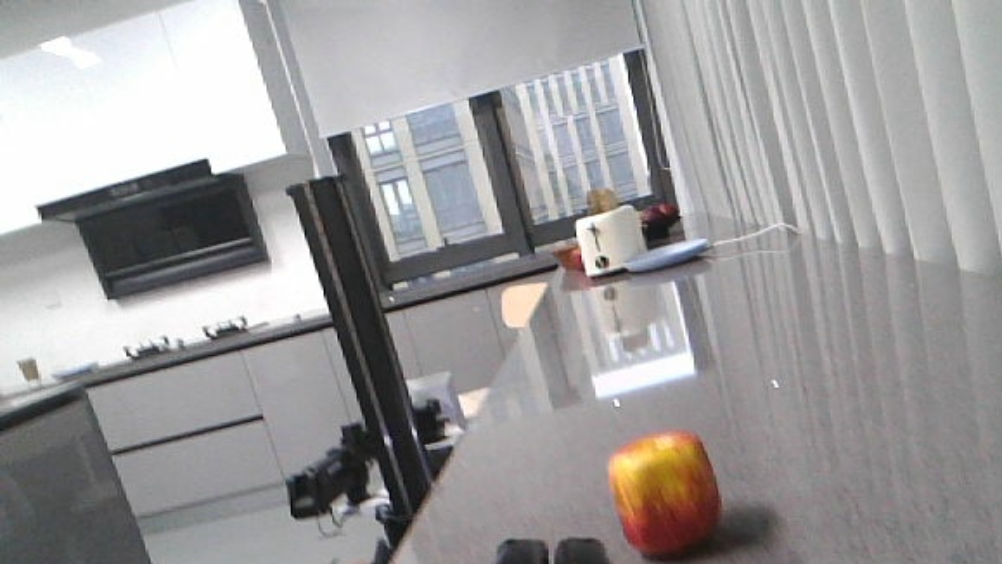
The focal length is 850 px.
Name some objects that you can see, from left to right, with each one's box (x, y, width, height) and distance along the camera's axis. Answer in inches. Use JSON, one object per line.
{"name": "white toaster", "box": [575, 206, 71, 71], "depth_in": 89.0}
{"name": "red and yellow apple", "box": [609, 431, 113, 126], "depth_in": 19.7}
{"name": "blue plate", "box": [625, 239, 85, 34], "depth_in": 84.2}

